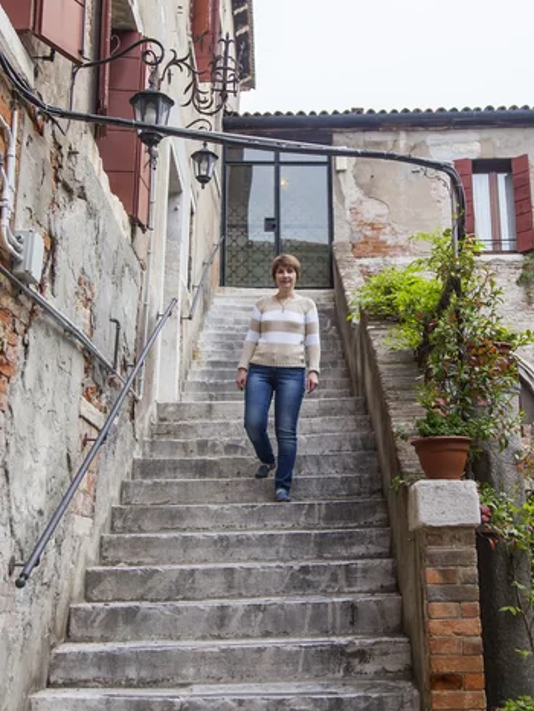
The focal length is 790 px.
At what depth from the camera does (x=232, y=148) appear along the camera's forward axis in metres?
13.7

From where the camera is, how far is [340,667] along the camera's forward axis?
12.0 ft

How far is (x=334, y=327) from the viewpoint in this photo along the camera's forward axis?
905cm

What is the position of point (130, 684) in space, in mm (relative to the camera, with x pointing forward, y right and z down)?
(3659, -642, 1545)

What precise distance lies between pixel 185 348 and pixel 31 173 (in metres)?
4.23

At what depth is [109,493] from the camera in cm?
475

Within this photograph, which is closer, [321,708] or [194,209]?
[321,708]

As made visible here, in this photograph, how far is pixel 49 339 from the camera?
148 inches

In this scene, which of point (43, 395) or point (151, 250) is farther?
point (151, 250)

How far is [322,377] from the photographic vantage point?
727 cm

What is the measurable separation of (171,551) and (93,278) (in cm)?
161

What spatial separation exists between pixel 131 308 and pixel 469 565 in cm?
307

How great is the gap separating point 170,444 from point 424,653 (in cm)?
290

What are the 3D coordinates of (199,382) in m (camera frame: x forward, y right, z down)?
(7.61, -0.65, 0.26)

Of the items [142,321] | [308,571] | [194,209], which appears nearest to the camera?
[308,571]

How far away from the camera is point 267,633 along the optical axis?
3.91 metres

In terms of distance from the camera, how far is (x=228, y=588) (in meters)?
4.17

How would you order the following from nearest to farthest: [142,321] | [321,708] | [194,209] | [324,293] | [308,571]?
1. [321,708]
2. [308,571]
3. [142,321]
4. [194,209]
5. [324,293]

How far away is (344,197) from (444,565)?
10.2 meters

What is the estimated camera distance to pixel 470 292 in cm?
409

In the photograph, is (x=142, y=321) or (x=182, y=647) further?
(x=142, y=321)

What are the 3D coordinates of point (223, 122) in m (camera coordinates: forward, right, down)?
(12.78, -0.69, -3.71)

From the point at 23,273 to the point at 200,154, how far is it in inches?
180
